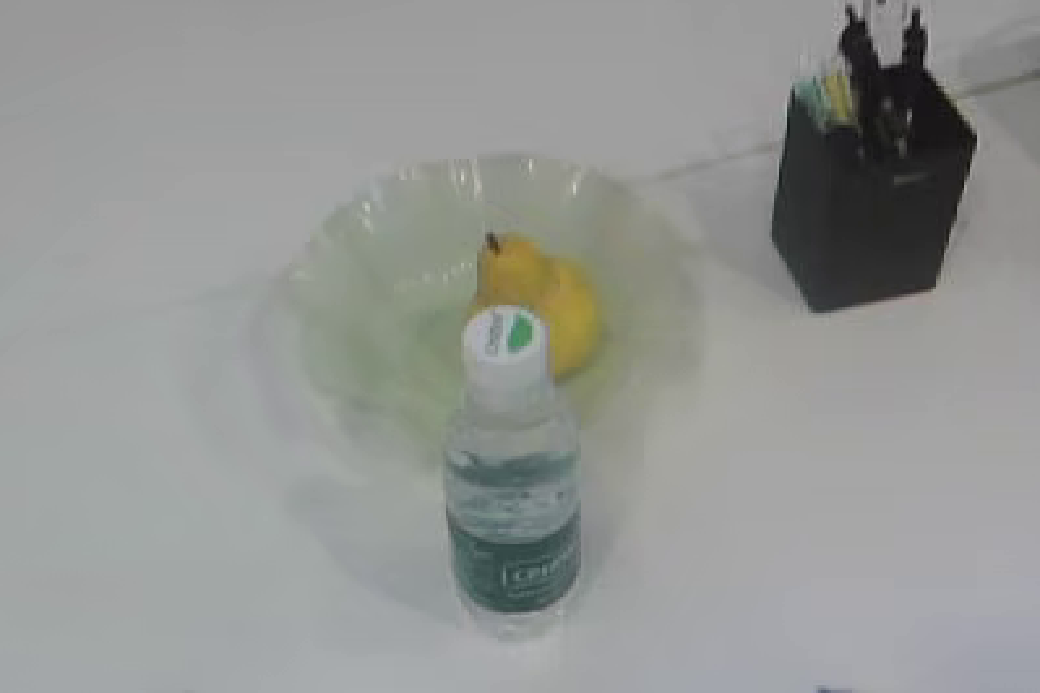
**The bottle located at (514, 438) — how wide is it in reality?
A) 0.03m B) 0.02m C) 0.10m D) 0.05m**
D

